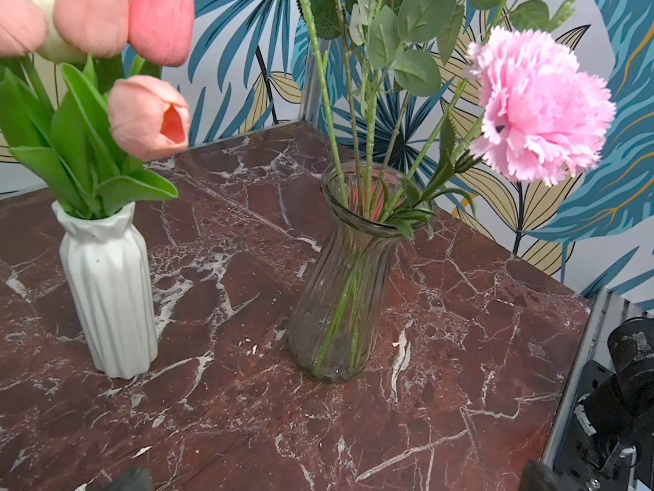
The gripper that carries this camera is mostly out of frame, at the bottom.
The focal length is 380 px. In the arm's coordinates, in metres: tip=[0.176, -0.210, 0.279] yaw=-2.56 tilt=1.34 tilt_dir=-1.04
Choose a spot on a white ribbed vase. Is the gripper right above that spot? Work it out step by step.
White ribbed vase: pixel (108, 300)
Going straight down, the gripper lands: below the image
Gap right in the image ≈ -0.150 m
Gap up in the image ≈ 0.176 m
Image right, in the arm's axes = (cos(yaw), sin(yaw)) = (cos(-2.56), sin(-2.56)) = (-0.836, -0.549)
Image up, in the arm's axes = (-sin(yaw), cos(yaw)) = (0.549, -0.836)
Move = gap right * image right + gap up * image up = -0.150 * (-0.836, -0.549) + 0.176 * (0.549, -0.836) = (0.222, -0.065) m
New position = tip + move = (0.176, -0.210) + (0.222, -0.065) = (0.398, -0.275) m
Length of the move = sqrt(0.222^2 + (-0.065)^2) = 0.231 m
Lined up (within 0.02 m)? 0.231 >= 0.02, so no
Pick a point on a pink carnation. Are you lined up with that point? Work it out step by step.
Pink carnation: pixel (540, 106)
Going straight down, the gripper lands: below the image
Gap right in the image ≈ 0.074 m
Gap up in the image ≈ 0.121 m
Image right, in the arm's axes = (cos(yaw), sin(yaw)) = (cos(-2.56), sin(-2.56)) = (-0.836, -0.549)
Image up, in the arm's axes = (-sin(yaw), cos(yaw)) = (0.549, -0.836)
Move = gap right * image right + gap up * image up = 0.074 * (-0.836, -0.549) + 0.121 * (0.549, -0.836) = (0.005, -0.142) m
New position = tip + move = (0.176, -0.210) + (0.005, -0.142) = (0.181, -0.352) m
Length of the move = sqrt(0.005^2 + (-0.142)^2) = 0.142 m
Lined up (within 0.02 m)? 0.142 >= 0.02, so no
